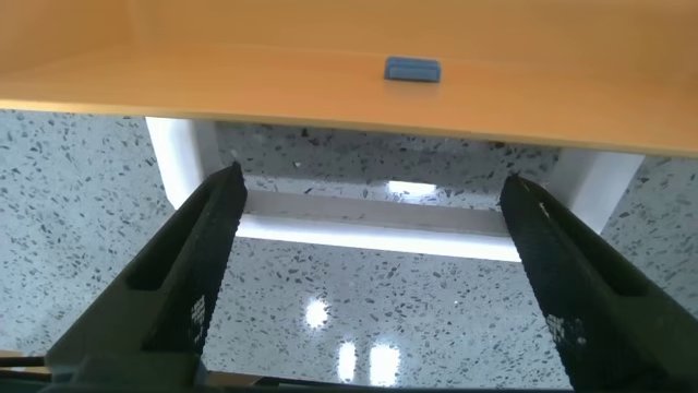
**Question:** What is the depth value of the spot at pixel x=627, y=347? Give it in m. A rough figure will do. Just the number.
**Answer:** 0.07

**Question:** Can you tell how far the spot at pixel x=600, y=376 is from the camera? Give it in m. A rough figure will do. Just the number.
**Answer:** 0.08

**Question:** please estimate depth for the spot at pixel x=357, y=352
Give it in m. A rough figure will do. Just the number.
**Answer:** 0.21

**Question:** Taking the spot at pixel x=621, y=368 as the closer one, how much farther is the spot at pixel x=651, y=78? Give it in m. A rough figure will do. Just the number.
**Answer:** 0.05

